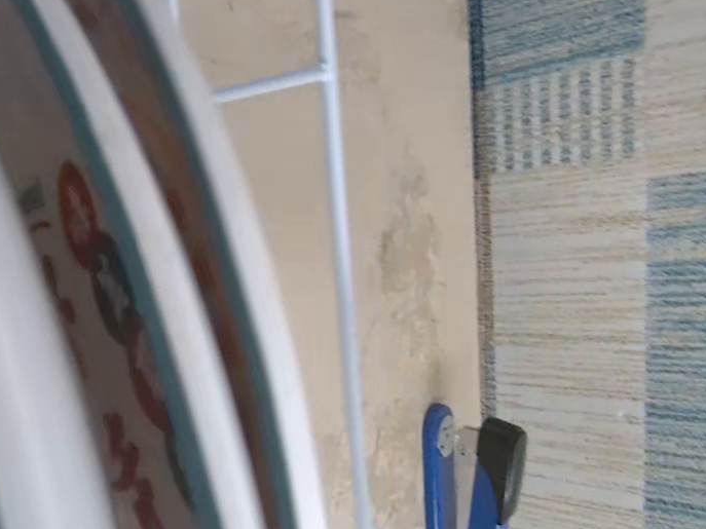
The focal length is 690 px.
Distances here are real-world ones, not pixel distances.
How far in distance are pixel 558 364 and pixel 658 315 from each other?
0.078 meters

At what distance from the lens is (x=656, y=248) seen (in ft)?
1.987

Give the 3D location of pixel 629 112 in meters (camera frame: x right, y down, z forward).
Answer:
(0.186, -0.098, 0.607)

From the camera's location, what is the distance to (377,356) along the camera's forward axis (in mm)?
470

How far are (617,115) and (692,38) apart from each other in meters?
0.059

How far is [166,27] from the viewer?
89 millimetres

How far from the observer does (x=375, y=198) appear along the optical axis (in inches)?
18.51

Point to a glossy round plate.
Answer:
(31, 436)

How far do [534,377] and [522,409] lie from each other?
0.098ft

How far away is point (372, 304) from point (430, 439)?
120mm

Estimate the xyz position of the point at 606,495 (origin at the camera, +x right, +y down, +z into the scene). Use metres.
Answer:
(0.198, 0.183, 0.638)

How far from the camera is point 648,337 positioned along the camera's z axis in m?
0.612

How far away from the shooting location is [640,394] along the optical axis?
61.8 cm

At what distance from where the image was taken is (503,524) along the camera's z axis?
0.511 meters

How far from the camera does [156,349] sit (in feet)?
0.239
